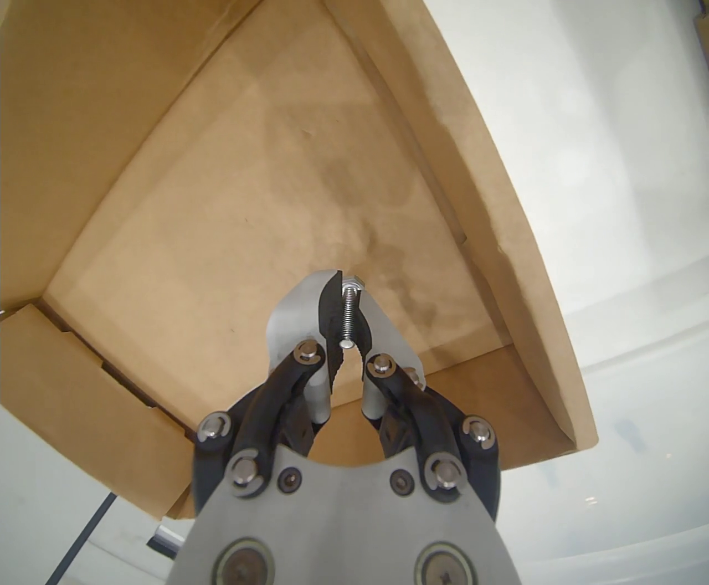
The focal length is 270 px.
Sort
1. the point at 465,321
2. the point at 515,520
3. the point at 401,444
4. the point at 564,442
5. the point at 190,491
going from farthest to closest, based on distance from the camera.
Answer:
the point at 515,520 → the point at 190,491 → the point at 465,321 → the point at 564,442 → the point at 401,444

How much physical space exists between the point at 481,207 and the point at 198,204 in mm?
140

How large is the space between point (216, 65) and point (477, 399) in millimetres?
205

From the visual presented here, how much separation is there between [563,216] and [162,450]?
0.338m

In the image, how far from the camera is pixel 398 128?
0.111m

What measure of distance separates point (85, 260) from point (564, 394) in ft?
0.898

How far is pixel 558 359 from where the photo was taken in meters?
0.078

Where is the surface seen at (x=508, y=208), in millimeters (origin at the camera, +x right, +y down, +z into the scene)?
(39, -21, 62)

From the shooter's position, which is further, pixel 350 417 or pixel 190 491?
pixel 190 491

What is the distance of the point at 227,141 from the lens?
4.90 inches

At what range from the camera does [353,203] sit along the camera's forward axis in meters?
0.130

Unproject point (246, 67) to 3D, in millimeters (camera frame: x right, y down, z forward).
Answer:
(-43, -98, 109)

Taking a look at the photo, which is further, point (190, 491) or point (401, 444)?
point (190, 491)

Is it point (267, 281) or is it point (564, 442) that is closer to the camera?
point (564, 442)

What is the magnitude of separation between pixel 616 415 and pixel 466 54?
24.1 cm

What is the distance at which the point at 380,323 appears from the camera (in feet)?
0.362

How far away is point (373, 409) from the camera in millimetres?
92

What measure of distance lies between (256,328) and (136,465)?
17.3cm

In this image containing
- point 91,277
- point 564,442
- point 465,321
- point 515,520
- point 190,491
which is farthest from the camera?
point 515,520

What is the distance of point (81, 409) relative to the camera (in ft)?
0.648

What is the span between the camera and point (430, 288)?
144 millimetres

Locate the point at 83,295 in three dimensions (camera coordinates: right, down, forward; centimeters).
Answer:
(-19.7, 0.0, 18.9)

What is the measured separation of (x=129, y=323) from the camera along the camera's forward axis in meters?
0.195
